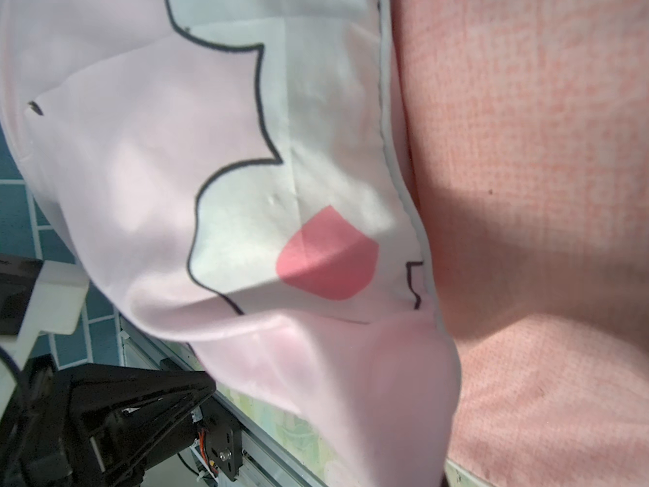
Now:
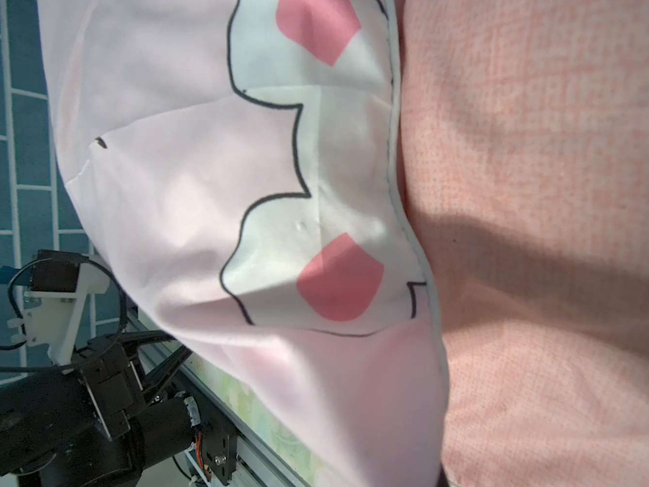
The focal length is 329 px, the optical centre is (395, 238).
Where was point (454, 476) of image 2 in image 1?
[482, 471]
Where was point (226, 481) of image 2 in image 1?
[233, 476]
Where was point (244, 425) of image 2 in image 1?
[247, 419]
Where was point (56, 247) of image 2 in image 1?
[35, 246]
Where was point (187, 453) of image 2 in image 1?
[193, 449]
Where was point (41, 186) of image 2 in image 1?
[13, 180]
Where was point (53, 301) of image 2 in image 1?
moved
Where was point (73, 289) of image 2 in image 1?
moved
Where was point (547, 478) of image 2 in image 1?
[593, 470]
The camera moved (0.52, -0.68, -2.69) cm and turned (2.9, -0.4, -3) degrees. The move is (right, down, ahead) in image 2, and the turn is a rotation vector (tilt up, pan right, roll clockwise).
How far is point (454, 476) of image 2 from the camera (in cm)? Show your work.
Same point in image 1: (482, 471)
Lens distortion: small, but non-square pixels can throw off triangulation
Depth by eye ≈ 19.4 cm
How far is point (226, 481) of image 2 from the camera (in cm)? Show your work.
Same point in image 1: (233, 476)
Lens distortion: small, but non-square pixels can throw off triangulation
Depth by eye ≈ 38.6 cm
